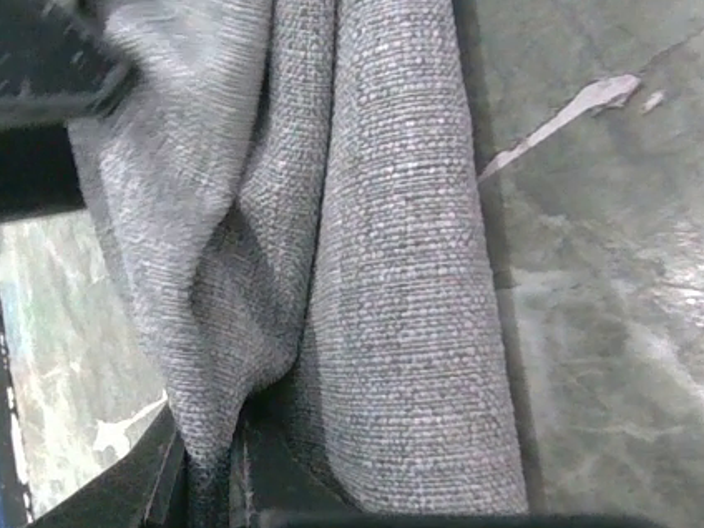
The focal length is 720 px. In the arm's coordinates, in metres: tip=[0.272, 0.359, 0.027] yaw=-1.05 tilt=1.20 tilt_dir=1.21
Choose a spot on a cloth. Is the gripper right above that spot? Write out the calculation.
Cloth: at (278, 168)
Spot straight below the gripper: (276, 407)
Error right in the picture ≈ 0.032 m
Error up in the picture ≈ 0.045 m
Picture right, in the arm's axes = (cos(yaw), sin(yaw)) = (cos(-1.05), sin(-1.05)) = (0.498, -0.867)
Picture up, in the arm's axes = (-sin(yaw), cos(yaw)) = (0.867, 0.498)
Move = error right * picture right + error up * picture up = 0.032 * (0.498, -0.867) + 0.045 * (0.867, 0.498) = (0.055, -0.005) m
Target = tip + move = (0.272, 0.359) + (0.055, -0.005) = (0.327, 0.354) m
Distance to move = sqrt(0.055^2 + (-0.005)^2) = 0.055 m
Lined up (within 0.02 m)? 0.055 >= 0.02, so no
